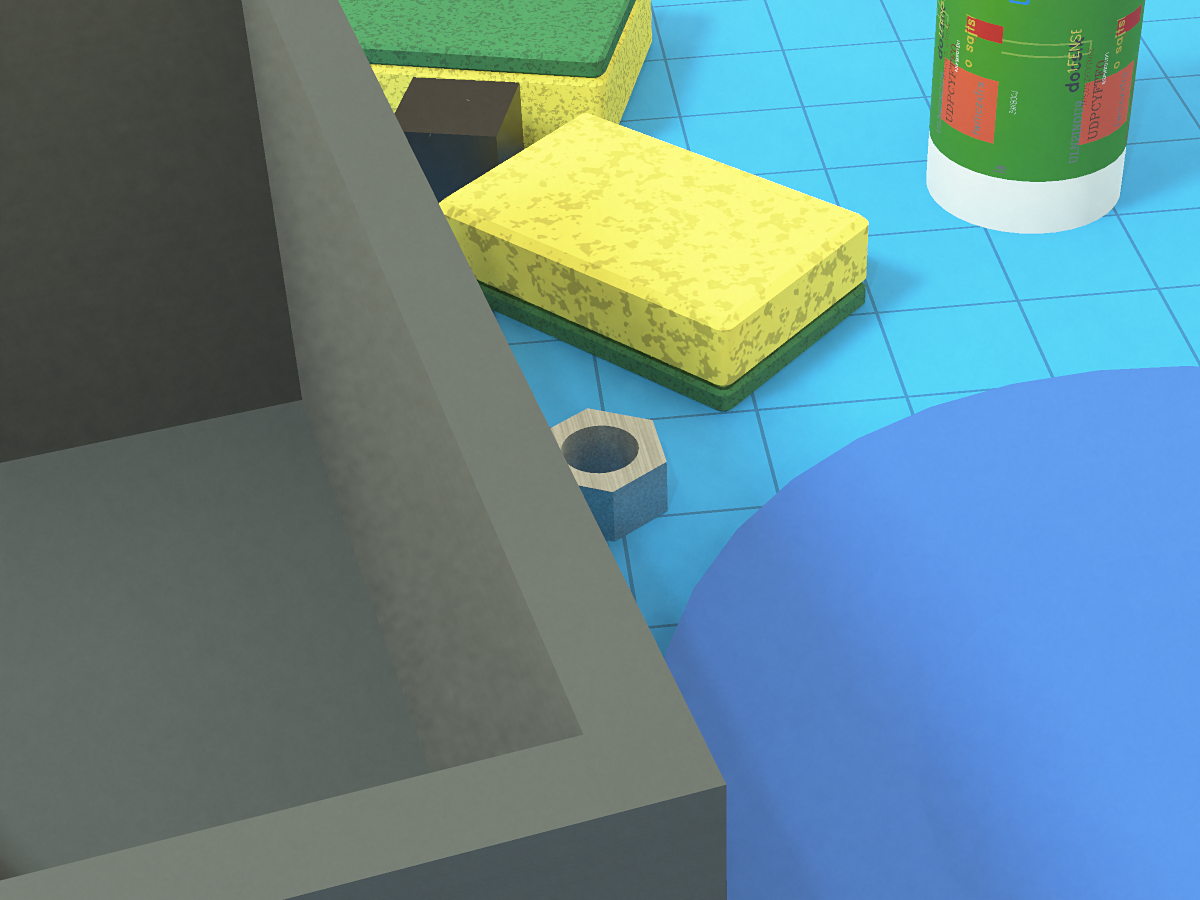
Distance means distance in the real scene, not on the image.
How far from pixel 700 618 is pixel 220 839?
189 mm

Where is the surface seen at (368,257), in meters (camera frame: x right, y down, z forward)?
(-0.035, -0.029, 0.323)

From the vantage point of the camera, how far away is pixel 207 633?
42.4 centimetres

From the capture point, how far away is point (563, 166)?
20.52 inches

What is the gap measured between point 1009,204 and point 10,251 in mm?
242

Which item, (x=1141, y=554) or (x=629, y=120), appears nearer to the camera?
(x=1141, y=554)

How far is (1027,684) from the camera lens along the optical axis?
1.322 feet

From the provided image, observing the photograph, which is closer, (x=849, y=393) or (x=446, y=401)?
(x=446, y=401)

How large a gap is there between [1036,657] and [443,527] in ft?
0.49

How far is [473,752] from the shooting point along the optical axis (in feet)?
1.08

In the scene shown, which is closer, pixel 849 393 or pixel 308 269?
pixel 308 269

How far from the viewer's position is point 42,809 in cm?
38.8

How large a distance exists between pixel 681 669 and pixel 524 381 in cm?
11.9

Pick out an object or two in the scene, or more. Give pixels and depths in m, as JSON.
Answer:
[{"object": "nut", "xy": [616, 468], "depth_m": 0.462}]

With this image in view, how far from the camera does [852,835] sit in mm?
368

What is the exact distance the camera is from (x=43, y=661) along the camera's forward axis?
1.377 ft

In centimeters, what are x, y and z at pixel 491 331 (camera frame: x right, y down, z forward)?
(-1.5, -1.6, 29.8)

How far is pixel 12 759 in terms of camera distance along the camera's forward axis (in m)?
0.40
